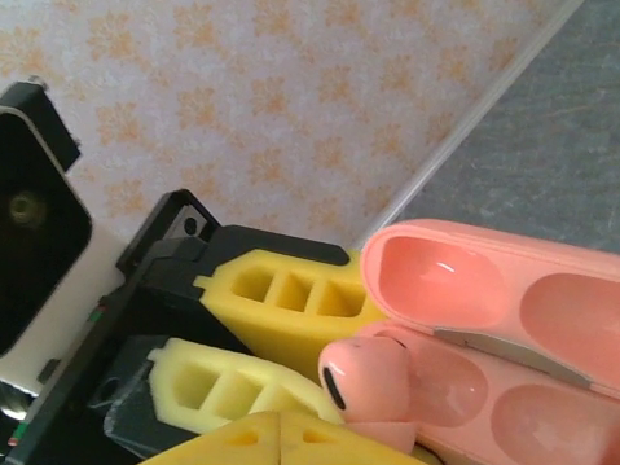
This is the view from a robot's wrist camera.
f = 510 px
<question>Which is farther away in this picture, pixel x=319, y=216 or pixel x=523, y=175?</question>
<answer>pixel x=319, y=216</answer>
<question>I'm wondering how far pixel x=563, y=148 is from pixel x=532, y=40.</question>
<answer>22.7 centimeters</answer>
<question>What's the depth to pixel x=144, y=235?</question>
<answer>15.6 centimeters</answer>
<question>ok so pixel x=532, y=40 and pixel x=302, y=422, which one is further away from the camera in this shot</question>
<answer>pixel x=532, y=40</answer>
